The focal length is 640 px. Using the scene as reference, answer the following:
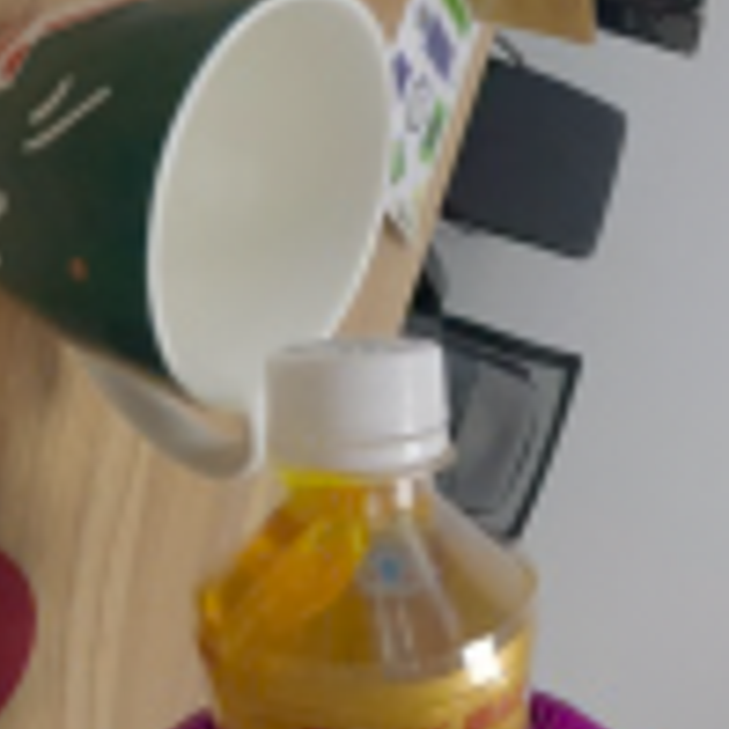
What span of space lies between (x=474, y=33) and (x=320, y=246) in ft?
1.30

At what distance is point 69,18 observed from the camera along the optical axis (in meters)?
0.11

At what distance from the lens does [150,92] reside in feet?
0.30

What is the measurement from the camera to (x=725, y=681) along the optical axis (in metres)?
1.40

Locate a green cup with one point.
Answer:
(173, 187)

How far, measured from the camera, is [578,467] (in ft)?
5.09

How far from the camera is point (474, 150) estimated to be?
1.26 metres

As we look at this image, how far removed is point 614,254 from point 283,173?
1497mm

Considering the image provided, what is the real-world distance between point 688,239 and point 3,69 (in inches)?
62.94

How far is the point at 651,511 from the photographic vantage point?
4.860ft

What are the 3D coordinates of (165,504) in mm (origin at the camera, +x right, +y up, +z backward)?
(-96, -66, -295)

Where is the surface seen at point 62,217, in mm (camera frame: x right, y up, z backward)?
(-51, 26, -99)

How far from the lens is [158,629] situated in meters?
0.32

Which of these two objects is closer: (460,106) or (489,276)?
(460,106)

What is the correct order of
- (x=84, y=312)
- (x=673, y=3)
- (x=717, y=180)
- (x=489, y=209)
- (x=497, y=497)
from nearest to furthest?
1. (x=84, y=312)
2. (x=673, y=3)
3. (x=497, y=497)
4. (x=489, y=209)
5. (x=717, y=180)

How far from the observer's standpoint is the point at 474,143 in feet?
4.13

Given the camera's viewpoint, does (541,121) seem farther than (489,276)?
No
